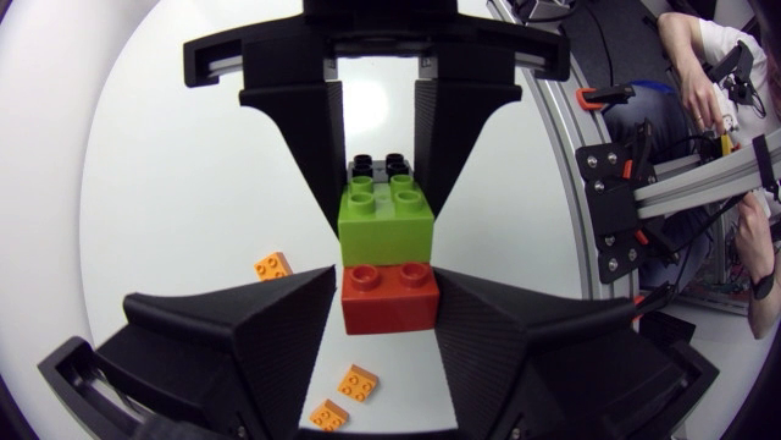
- the orange brick at (x=359, y=383) observed depth: 24 cm
- estimated width of the green brick at (x=386, y=215): 3 cm
